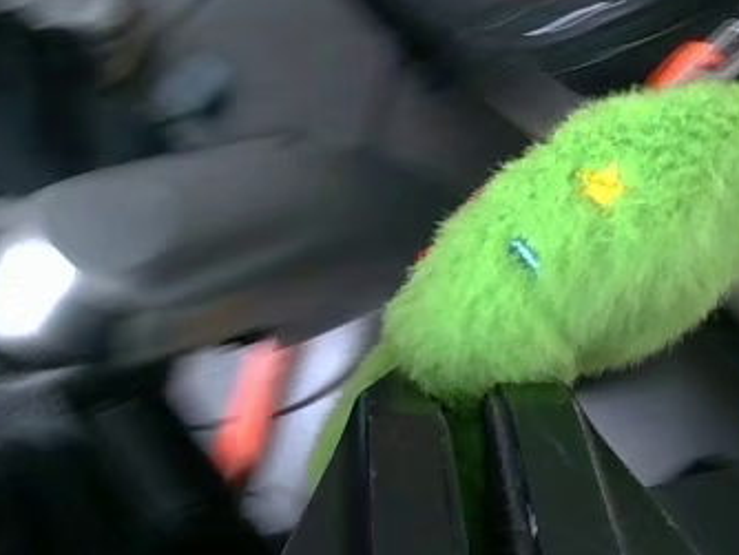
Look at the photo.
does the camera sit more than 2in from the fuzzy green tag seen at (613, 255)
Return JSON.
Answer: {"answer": true}
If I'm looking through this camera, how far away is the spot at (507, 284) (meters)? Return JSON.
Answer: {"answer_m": 0.084}
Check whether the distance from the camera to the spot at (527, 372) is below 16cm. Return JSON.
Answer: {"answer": true}
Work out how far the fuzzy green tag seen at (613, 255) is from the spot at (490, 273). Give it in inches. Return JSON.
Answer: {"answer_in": 0.5}
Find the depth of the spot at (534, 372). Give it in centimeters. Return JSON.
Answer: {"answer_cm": 8.1}
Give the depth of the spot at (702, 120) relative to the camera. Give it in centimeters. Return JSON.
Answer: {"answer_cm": 8.5}
